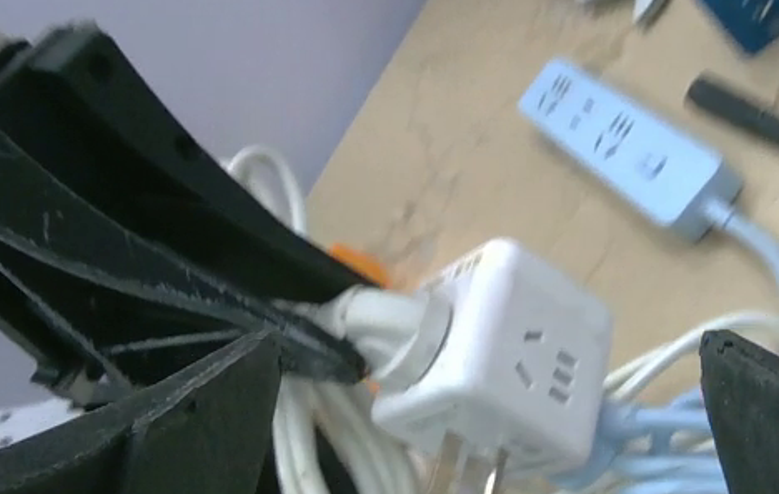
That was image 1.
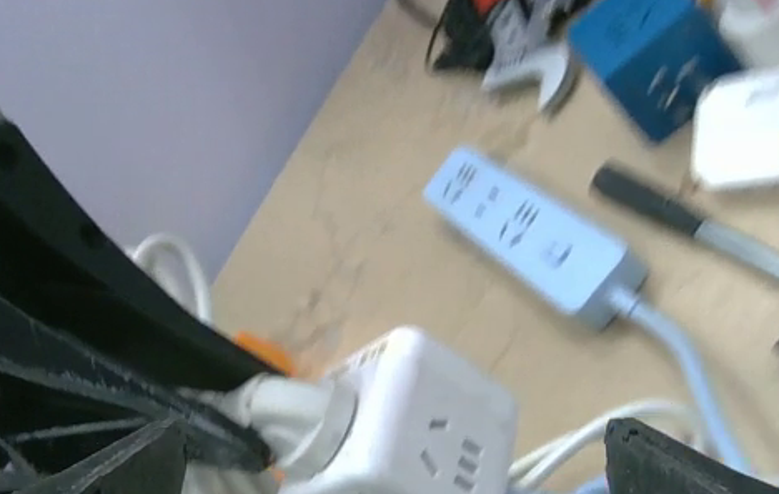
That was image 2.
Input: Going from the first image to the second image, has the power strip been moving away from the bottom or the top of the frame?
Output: the top
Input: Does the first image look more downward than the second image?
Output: yes
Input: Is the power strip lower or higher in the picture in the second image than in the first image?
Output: lower
